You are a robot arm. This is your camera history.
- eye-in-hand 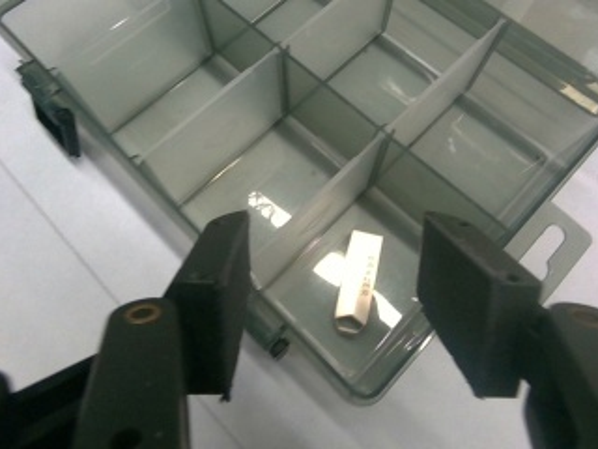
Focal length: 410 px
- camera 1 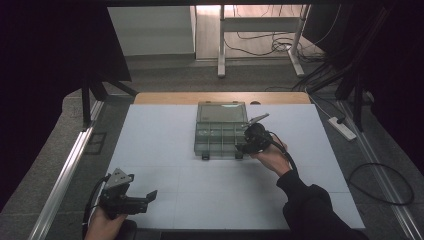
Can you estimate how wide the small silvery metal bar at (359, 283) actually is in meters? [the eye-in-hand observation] 0.011 meters or so.
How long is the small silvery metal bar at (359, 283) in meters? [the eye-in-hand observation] I make the small silvery metal bar at (359, 283) about 0.038 meters.
